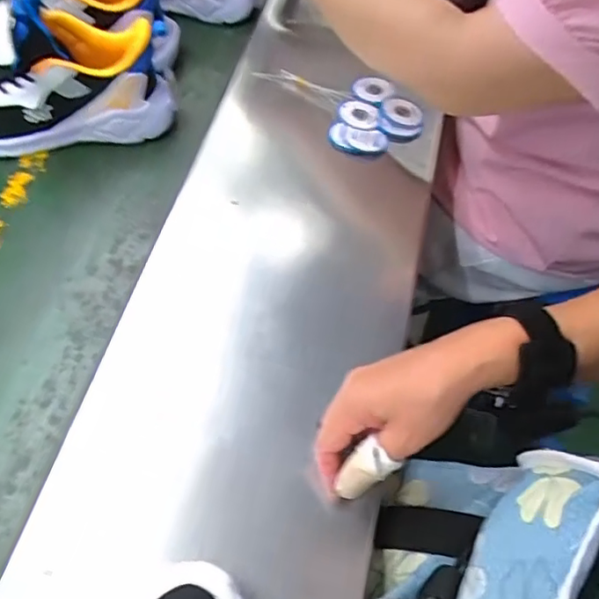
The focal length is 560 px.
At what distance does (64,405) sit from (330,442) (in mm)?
220

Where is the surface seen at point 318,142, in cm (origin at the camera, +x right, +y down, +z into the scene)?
(2.1, -17.8, 63.5)

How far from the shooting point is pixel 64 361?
46.1 centimetres

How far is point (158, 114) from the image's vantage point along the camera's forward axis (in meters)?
0.567

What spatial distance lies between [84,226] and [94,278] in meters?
0.061

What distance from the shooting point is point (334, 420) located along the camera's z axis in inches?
14.87

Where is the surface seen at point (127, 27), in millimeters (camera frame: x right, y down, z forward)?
(-170, -267, 541)

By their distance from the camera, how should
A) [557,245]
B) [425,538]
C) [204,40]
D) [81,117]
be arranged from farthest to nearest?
1. [204,40]
2. [557,245]
3. [81,117]
4. [425,538]

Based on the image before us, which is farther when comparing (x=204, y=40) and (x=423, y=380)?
(x=204, y=40)

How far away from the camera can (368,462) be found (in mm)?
371

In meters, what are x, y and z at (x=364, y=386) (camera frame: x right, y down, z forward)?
(0.042, 0.057, 0.367)

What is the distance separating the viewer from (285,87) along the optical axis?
1.997ft

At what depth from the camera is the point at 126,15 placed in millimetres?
566

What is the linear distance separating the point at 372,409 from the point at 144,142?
1.278ft

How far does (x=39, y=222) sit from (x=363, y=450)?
0.375 m

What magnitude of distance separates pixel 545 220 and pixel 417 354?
1.015ft

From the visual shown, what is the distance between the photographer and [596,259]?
2.021 feet

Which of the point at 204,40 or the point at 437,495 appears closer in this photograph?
the point at 437,495

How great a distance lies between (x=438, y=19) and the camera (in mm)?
446

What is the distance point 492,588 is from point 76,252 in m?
0.427

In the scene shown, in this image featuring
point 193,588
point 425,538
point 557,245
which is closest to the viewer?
point 193,588

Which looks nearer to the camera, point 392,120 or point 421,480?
point 421,480

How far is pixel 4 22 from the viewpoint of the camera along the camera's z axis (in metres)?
0.471
